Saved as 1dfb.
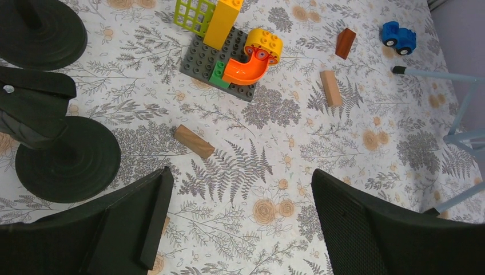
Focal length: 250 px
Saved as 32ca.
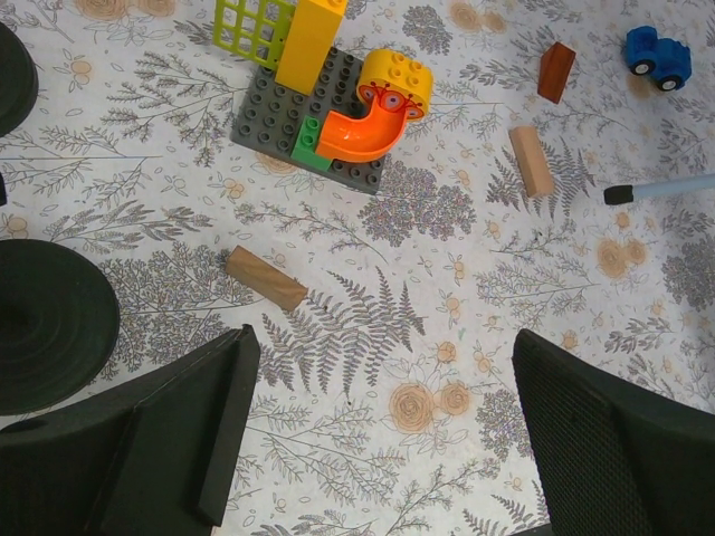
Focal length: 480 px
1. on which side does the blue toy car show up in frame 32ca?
Right.
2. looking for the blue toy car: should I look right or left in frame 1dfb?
Right.
